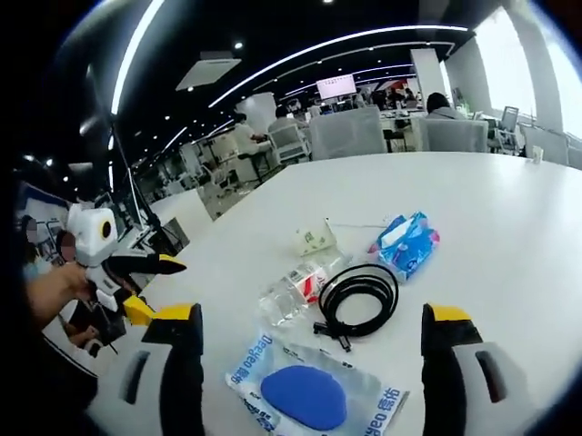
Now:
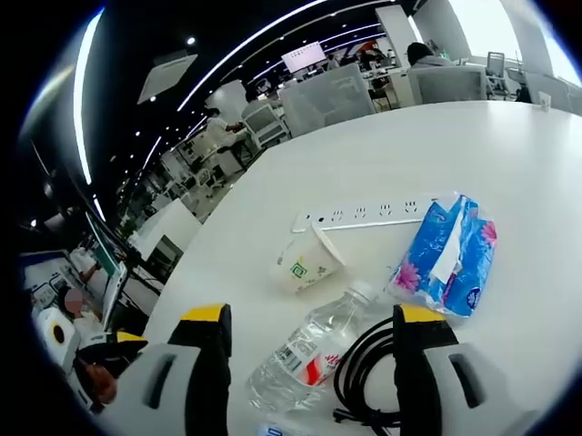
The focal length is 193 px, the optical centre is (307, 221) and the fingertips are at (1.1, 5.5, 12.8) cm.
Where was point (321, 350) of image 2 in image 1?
[315, 273]
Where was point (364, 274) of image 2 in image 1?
[348, 248]
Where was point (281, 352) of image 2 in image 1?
[291, 273]
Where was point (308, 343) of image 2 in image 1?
[309, 268]
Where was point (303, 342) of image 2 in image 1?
[306, 268]
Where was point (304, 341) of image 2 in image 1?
[306, 268]
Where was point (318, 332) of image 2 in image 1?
[315, 266]
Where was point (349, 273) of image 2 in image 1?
[338, 249]
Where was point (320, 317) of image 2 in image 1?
[316, 260]
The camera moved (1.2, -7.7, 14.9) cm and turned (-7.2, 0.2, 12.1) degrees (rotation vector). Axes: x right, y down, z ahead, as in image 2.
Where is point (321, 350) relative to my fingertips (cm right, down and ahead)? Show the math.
In image 1: (315, 273)
Lens distortion: too large to triangulate
Depth by eye ≈ 14.3 cm
Right of the camera ≈ 1.2 cm
Down from the camera ≈ 11.4 cm
Offset = (right, down, depth) - fingertips = (1.2, 11.4, 14.3) - (1.1, 5.5, 12.8) = (0.1, 5.9, 1.5) cm
Between the fingers? no
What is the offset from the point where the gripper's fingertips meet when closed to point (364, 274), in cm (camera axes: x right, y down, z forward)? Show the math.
In image 1: (348, 248)
Lens distortion: small
Without the rotation = (348, 248) rotated by (7.2, -0.2, -12.1) degrees = (349, 215)
Shift in y = 215 - 274 = -59 px
Pixels from centre = 215 - 221 = -6 px
Depth = (focal length × move down - pixels from centre × move ahead) / shift = (193 × (-7.7) - (-6) × 14.9) / (-59) = (-1486.1 - (-89.4)) / (-59) = -1396.7 / (-59) = 23.7 cm
Right of the camera ≈ 7.3 cm
Down from the camera ≈ 6.9 cm
Offset = (right, down, depth) - fingertips = (7.3, 6.9, 23.7) - (1.1, 5.5, 12.8) = (6.2, 1.4, 10.9) cm
Between the fingers? no
